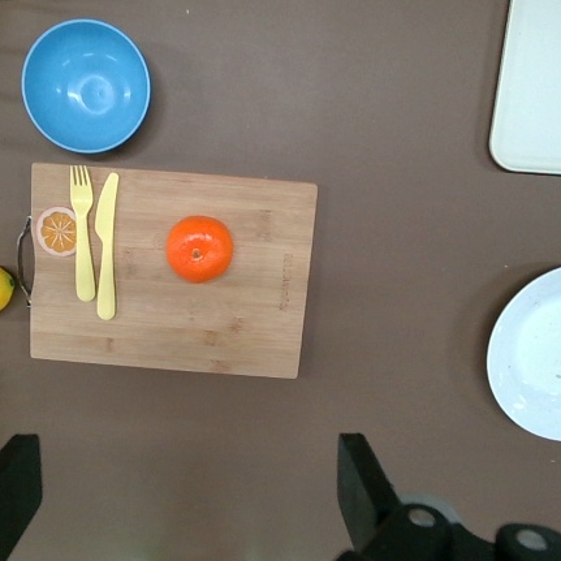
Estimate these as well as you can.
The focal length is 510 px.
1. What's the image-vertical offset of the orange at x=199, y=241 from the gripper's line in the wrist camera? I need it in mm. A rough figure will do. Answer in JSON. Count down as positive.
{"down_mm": -43}
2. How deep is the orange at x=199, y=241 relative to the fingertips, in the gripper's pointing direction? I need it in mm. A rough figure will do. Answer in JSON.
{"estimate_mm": 376}
